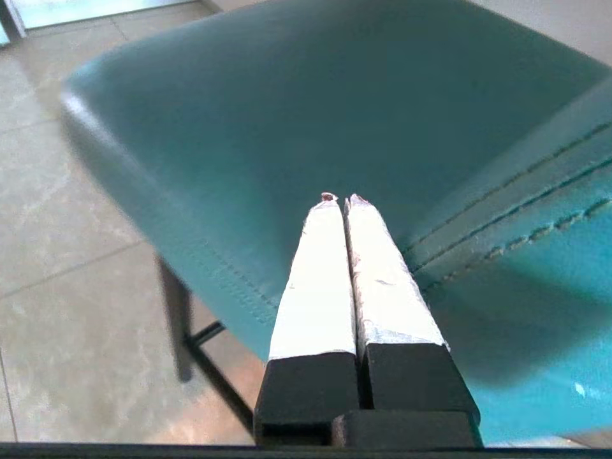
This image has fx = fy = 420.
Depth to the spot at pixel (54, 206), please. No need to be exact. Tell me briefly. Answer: Around 104 centimeters.
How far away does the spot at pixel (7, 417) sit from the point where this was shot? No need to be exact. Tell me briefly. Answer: Roughly 70 centimeters.
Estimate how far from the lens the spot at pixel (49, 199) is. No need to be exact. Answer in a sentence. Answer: It's about 105 centimeters away.
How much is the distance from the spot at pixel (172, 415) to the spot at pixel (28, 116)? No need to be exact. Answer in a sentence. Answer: The distance is about 107 centimeters.
